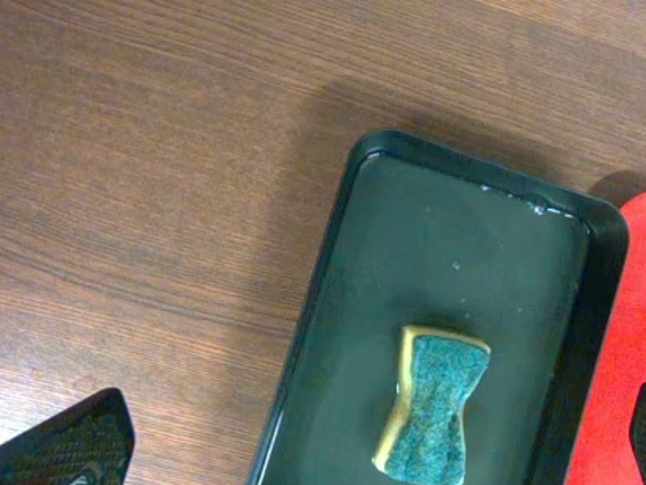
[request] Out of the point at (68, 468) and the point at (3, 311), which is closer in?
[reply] The point at (68, 468) is closer.
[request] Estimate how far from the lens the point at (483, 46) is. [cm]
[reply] Looks like 35.4 cm.
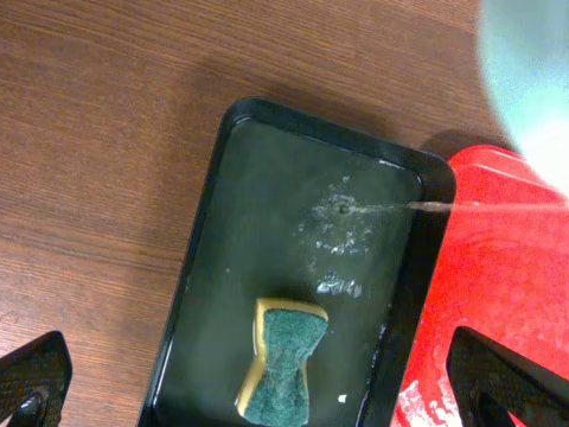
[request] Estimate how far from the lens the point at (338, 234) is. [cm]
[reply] Looks like 32.8 cm.
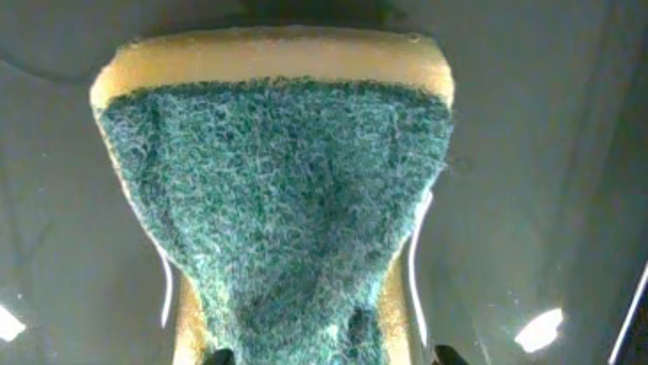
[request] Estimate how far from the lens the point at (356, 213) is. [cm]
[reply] Looks like 8.8 cm.
